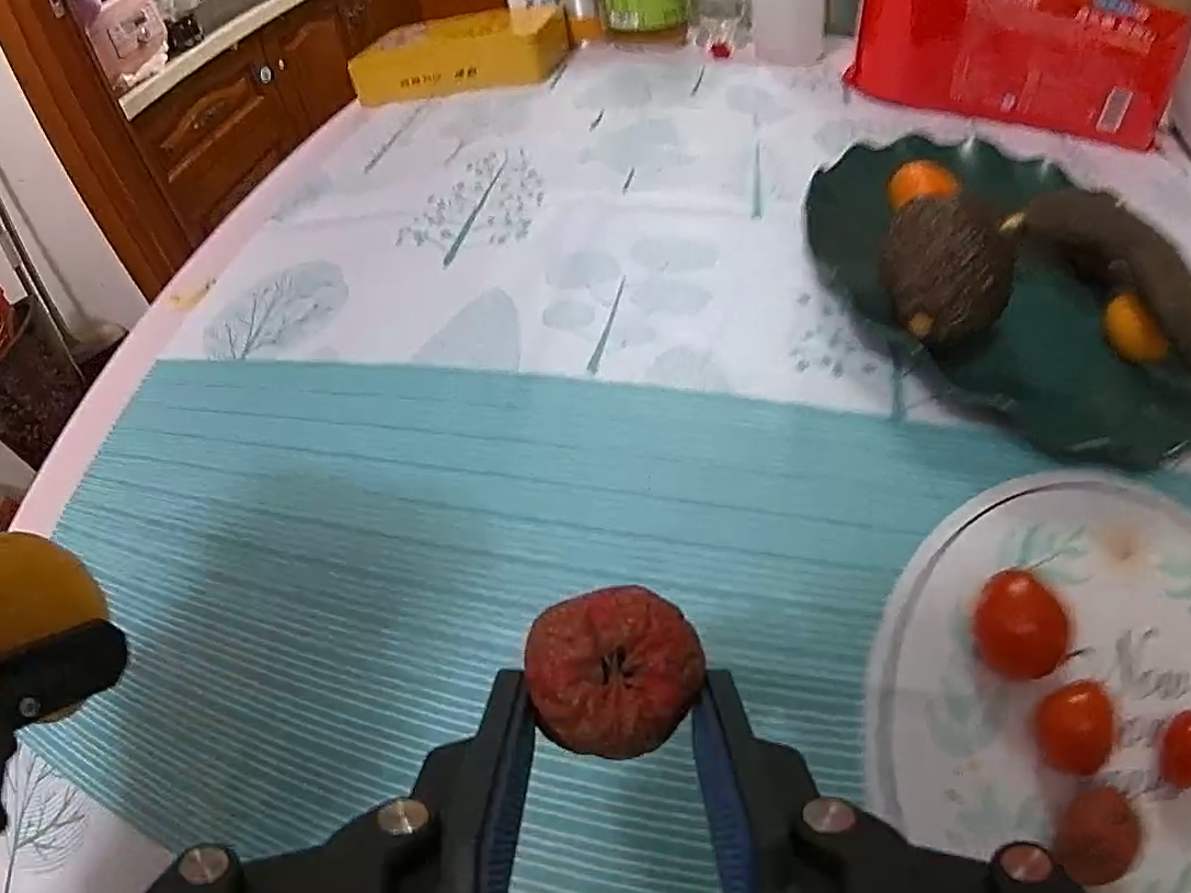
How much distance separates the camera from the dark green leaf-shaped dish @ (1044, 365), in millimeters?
248mm
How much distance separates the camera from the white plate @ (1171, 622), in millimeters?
185mm
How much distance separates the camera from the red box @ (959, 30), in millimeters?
326mm
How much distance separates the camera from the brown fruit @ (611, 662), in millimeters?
104mm
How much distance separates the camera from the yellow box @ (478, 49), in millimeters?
450mm
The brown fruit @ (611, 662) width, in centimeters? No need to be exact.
3cm
